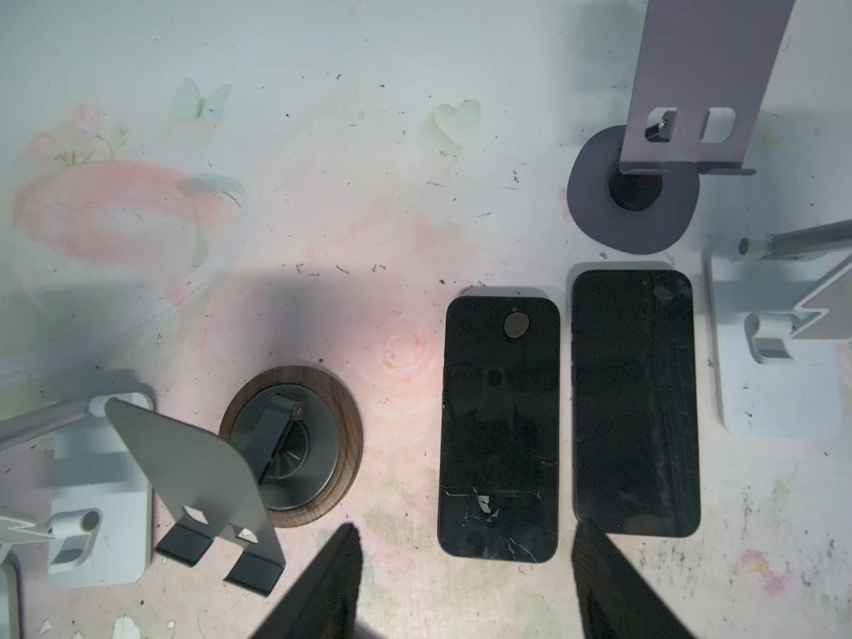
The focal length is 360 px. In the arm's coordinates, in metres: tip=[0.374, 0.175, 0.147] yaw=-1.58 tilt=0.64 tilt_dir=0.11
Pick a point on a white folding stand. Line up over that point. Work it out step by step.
White folding stand: at (838, 294)
Spot straight below the gripper: (476, 458)
Gap right in the picture ≈ 0.158 m
Gap up in the picture ≈ 0.077 m
Picture right, in the arm's axes = (cos(yaw), sin(yaw)) = (cos(-1.58), sin(-1.58)) = (-0.009, -1.000)
Picture up, in the arm's axes = (-sin(yaw), cos(yaw)) = (1.000, -0.009)
Move = gap right × picture right + gap up × picture up = 0.158 × (-0.009, -1.000) + 0.077 × (1.000, -0.009) = (0.076, -0.159) m
New position = tip + move = (0.374, 0.175) + (0.076, -0.159) = (0.450, 0.016) m
Length of the move = √(0.076² + (-0.159)²) = 0.176 m
Lined up before the move (within 0.02 m)? 0.176 ≥ 0.02, so no
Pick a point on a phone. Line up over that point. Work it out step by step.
Phone: at (501, 367)
Spot straight below the gripper: (476, 458)
Gap right in the picture ≈ 0.016 m
Gap up in the picture ≈ 0.053 m
Picture right, in the arm's axes = (cos(yaw), sin(yaw)) = (cos(-1.58), sin(-1.58)) = (-0.009, -1.000)
Picture up, in the arm's axes = (-sin(yaw), cos(yaw)) = (1.000, -0.009)
Move = gap right × picture right + gap up × picture up = 0.016 × (-0.009, -1.000) + 0.053 × (1.000, -0.009) = (0.053, -0.016) m
New position = tip + move = (0.374, 0.175) + (0.053, -0.016) = (0.427, 0.159) m
Length of the move = √(0.053² + (-0.016)²) = 0.055 m
Lined up before the move (within 0.02 m)? 0.055 ≥ 0.02, so no
